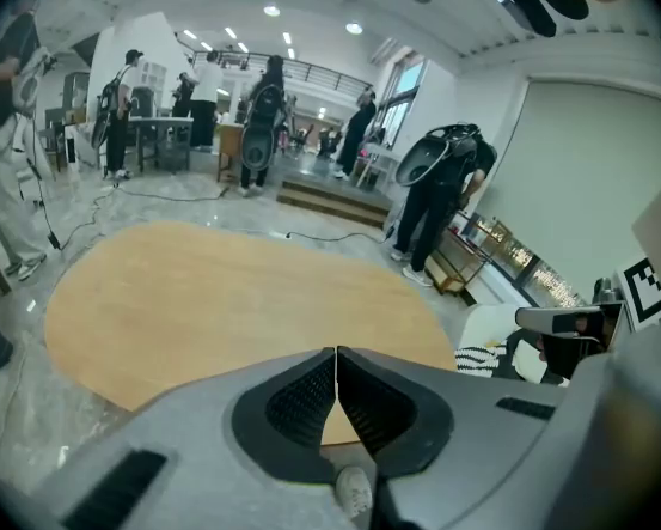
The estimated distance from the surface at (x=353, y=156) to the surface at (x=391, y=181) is 79.7 centimeters.
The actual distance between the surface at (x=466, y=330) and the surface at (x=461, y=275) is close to 87.2 centimeters.
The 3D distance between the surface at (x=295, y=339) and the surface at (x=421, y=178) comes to 133.8 centimeters.
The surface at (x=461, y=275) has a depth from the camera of 153.3 centimeters.
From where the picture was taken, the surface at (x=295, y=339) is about 31.6 centimeters away.
